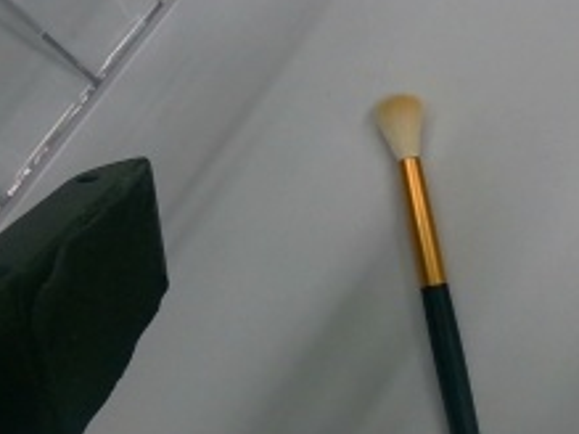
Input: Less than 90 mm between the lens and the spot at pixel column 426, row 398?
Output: no
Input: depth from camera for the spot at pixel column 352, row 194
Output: 16.2 cm
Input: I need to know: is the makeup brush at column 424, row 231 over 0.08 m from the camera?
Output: yes
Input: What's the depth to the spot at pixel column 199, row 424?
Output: 15.7 cm
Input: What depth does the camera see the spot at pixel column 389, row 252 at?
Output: 15.8 cm
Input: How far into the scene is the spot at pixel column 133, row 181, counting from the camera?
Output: 9.4 cm
